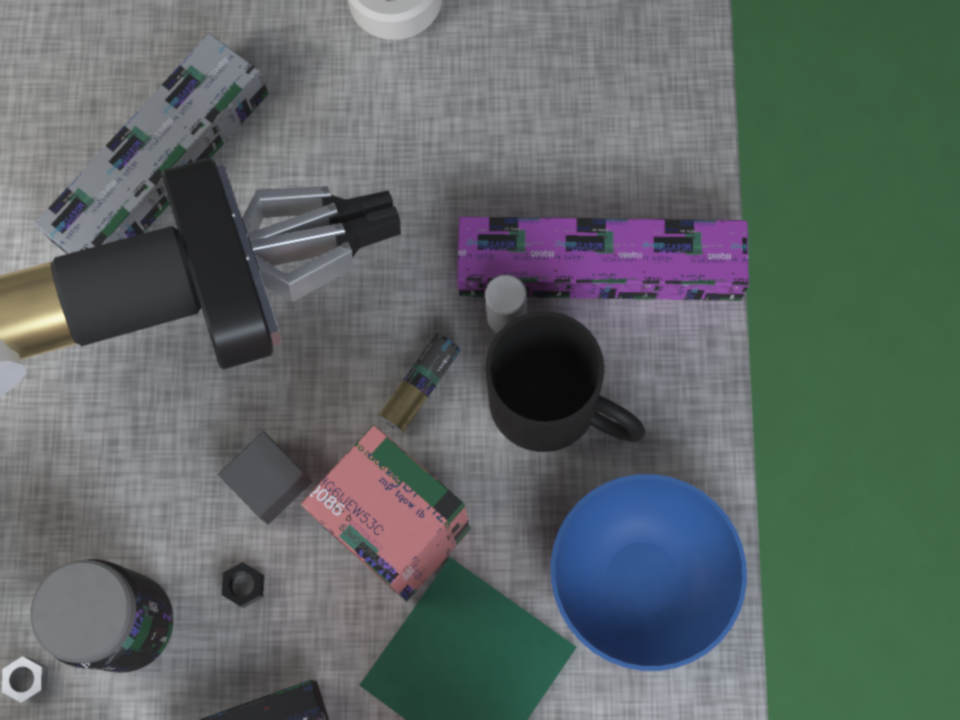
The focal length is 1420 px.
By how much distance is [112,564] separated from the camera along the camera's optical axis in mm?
876

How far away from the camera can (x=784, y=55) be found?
2030 mm

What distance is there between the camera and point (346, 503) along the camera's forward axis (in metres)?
0.848

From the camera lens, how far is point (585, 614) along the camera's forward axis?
928mm

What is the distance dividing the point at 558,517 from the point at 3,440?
388 mm

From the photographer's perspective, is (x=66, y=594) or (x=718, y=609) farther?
(x=718, y=609)

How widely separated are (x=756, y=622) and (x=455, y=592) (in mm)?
200

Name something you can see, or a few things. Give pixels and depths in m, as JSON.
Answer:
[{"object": "box", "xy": [389, 512], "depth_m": 0.846}, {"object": "nut", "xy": [12, 676], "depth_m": 0.937}]

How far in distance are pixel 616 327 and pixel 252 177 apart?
284 millimetres

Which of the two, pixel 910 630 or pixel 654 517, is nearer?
pixel 654 517

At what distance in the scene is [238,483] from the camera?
935 millimetres

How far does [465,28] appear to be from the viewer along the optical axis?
105.3 centimetres

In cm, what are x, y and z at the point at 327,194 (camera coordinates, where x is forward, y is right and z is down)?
(90.2, -9.7, -10.5)

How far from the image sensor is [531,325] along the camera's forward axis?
0.925 m

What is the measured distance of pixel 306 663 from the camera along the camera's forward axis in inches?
37.06

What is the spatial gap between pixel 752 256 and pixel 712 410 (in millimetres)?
1020

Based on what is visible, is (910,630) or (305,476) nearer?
(305,476)

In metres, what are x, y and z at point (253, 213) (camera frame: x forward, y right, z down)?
(0.893, -0.142, -0.092)
